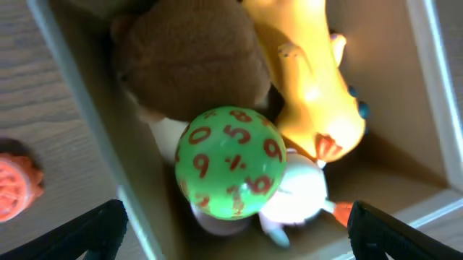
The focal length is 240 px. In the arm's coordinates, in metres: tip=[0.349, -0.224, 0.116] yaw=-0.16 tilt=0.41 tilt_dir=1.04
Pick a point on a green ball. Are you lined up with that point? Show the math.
Green ball: pixel (230, 154)
Going straight down, the gripper lands at: (225, 197)
Gap right in the picture ≈ 0.003 m
Gap up in the picture ≈ 0.021 m
Picture right, in the arm's axes = (cos(yaw), sin(yaw)) = (cos(-0.16), sin(-0.16)) = (0.987, -0.159)
Picture up, in the arm's axes = (-sin(yaw), cos(yaw)) = (0.159, 0.987)
Move = gap right * picture right + gap up * picture up = 0.003 * (0.987, -0.159) + 0.021 * (0.159, 0.987) = (0.006, 0.020) m
Goal = tip + move = (0.349, -0.224) + (0.006, 0.020) = (0.355, -0.204) m
Length of the move = sqrt(0.006^2 + 0.020^2) = 0.021 m
Lined up (within 0.02 m)? 0.021 >= 0.02, so no
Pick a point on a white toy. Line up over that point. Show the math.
White toy: pixel (298, 201)
Going straight down, the gripper lands at: (225, 197)
Gap right in the picture ≈ 0.051 m
Gap up in the picture ≈ -0.016 m
Picture right, in the arm's axes = (cos(yaw), sin(yaw)) = (cos(-0.16), sin(-0.16)) = (0.987, -0.159)
Picture up, in the arm's axes = (-sin(yaw), cos(yaw)) = (0.159, 0.987)
Move = gap right * picture right + gap up * picture up = 0.051 * (0.987, -0.159) + (-0.016) * (0.159, 0.987) = (0.048, -0.024) m
Goal = tip + move = (0.349, -0.224) + (0.048, -0.024) = (0.397, -0.248) m
Length of the move = sqrt(0.048^2 + (-0.024)^2) = 0.054 m
Lined up already (within 0.02 m)? 0.054 >= 0.02, so no
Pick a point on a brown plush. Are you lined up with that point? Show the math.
Brown plush: pixel (189, 62)
Going straight down, the gripper lands at: (225, 197)
Gap right in the picture ≈ -0.017 m
Gap up in the picture ≈ 0.069 m
Picture right, in the arm's axes = (cos(yaw), sin(yaw)) = (cos(-0.16), sin(-0.16)) = (0.987, -0.159)
Picture up, in the arm's axes = (-sin(yaw), cos(yaw)) = (0.159, 0.987)
Move = gap right * picture right + gap up * picture up = -0.017 * (0.987, -0.159) + 0.069 * (0.159, 0.987) = (-0.006, 0.071) m
Goal = tip + move = (0.349, -0.224) + (-0.006, 0.071) = (0.343, -0.153) m
Length of the move = sqrt((-0.006)^2 + 0.071^2) = 0.071 m
Lined up (within 0.02 m)? 0.071 >= 0.02, so no
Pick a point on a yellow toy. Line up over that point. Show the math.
Yellow toy: pixel (320, 122)
Going straight down, the gripper lands at: (225, 197)
Gap right in the picture ≈ 0.069 m
Gap up in the picture ≈ 0.034 m
Picture right, in the arm's axes = (cos(yaw), sin(yaw)) = (cos(-0.16), sin(-0.16)) = (0.987, -0.159)
Picture up, in the arm's axes = (-sin(yaw), cos(yaw)) = (0.159, 0.987)
Move = gap right * picture right + gap up * picture up = 0.069 * (0.987, -0.159) + 0.034 * (0.159, 0.987) = (0.074, 0.023) m
Goal = tip + move = (0.349, -0.224) + (0.074, 0.023) = (0.423, -0.201) m
Length of the move = sqrt(0.074^2 + 0.023^2) = 0.077 m
Lined up already (within 0.02 m)? 0.077 >= 0.02, so no
